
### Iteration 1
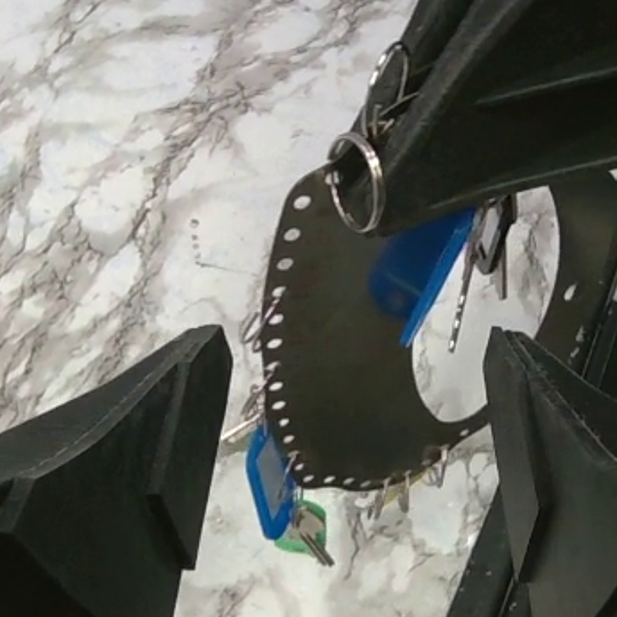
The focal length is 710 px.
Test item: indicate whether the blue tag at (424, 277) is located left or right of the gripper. right

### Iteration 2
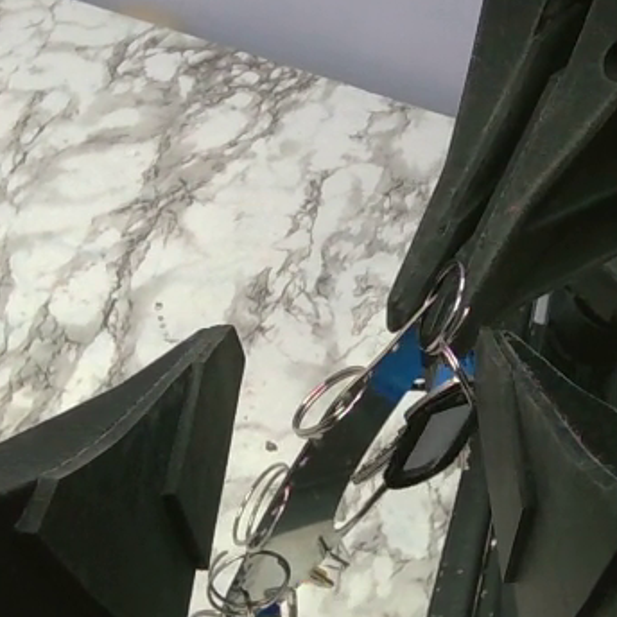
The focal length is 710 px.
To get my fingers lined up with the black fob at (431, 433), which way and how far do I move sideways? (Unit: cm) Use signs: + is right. 1.8
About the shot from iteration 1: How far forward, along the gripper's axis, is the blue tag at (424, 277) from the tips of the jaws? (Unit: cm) 4.2
